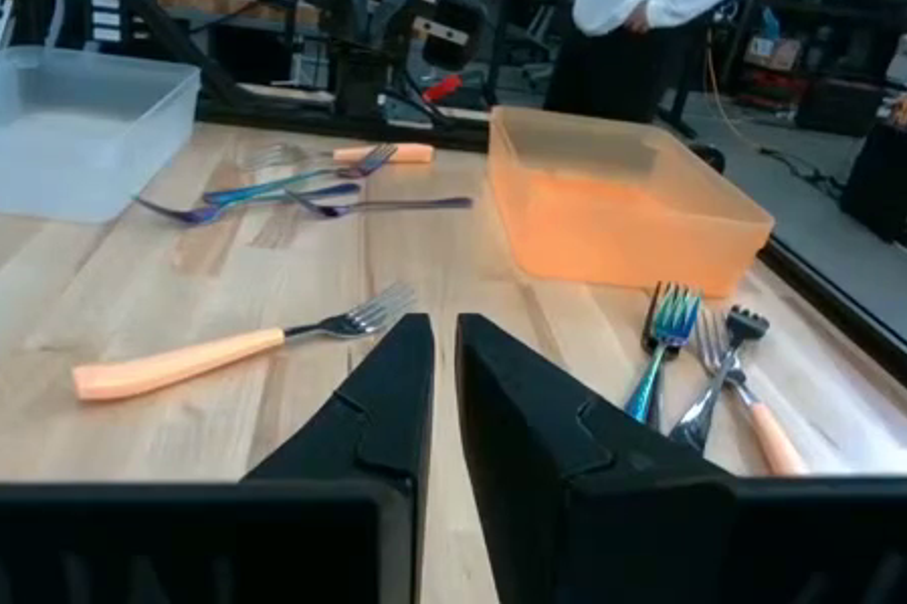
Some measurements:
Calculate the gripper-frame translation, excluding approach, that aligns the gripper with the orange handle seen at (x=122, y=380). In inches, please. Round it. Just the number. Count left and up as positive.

(+5, -4)

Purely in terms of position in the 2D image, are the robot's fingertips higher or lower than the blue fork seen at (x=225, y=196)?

Lower

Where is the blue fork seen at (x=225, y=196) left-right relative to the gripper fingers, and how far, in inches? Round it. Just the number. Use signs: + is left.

+5

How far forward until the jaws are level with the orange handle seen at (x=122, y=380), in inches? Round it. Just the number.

6

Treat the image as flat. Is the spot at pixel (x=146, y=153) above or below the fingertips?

Above

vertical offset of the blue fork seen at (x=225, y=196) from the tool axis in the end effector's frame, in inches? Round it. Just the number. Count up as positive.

-3

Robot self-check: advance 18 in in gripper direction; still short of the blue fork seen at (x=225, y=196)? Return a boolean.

False

